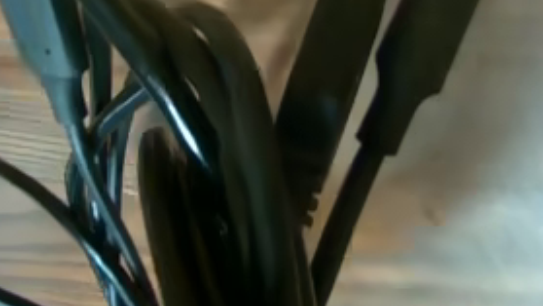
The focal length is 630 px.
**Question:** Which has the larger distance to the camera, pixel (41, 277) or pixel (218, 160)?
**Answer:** pixel (41, 277)

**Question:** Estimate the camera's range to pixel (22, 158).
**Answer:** 23.0 cm

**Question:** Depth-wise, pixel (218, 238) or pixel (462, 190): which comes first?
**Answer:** pixel (218, 238)

